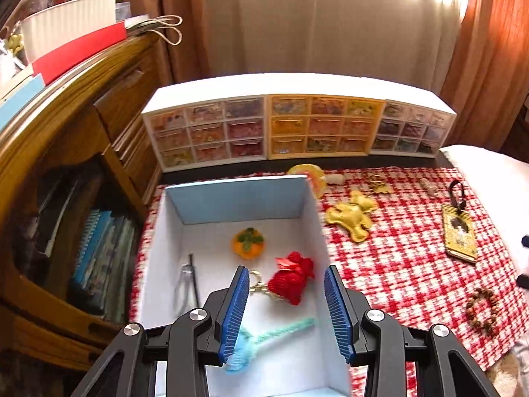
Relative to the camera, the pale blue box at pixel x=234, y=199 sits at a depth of 25 centimeters.
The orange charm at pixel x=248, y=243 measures 4 centimeters across.
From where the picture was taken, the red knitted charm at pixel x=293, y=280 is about 21 centimeters away.
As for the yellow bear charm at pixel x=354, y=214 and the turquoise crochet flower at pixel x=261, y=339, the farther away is the yellow bear charm.
